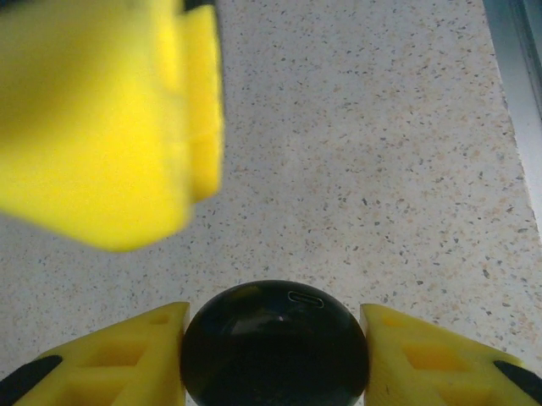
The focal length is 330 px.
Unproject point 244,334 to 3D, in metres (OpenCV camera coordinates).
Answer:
(-0.006, 0.029, 0.071)

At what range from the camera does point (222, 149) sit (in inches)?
11.55

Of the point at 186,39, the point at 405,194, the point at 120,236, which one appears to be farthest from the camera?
the point at 405,194

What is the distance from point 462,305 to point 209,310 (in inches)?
7.17

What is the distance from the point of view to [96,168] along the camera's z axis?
4.6cm

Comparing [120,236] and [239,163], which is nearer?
[120,236]

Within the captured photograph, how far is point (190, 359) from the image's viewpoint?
0.244ft

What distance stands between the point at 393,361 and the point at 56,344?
370mm

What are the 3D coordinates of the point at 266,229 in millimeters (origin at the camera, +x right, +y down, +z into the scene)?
(-4, 21, 261)

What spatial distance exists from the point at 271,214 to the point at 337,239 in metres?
0.06

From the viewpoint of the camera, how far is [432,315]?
203 millimetres

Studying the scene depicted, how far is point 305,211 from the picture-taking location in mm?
251

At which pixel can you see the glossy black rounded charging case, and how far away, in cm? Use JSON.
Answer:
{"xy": [275, 347], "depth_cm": 7.1}

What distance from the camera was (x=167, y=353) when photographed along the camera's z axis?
0.214ft

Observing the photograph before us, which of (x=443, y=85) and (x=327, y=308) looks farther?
(x=443, y=85)

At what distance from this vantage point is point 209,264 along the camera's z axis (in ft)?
0.90

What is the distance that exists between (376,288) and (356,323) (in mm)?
153

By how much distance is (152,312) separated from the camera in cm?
8.1
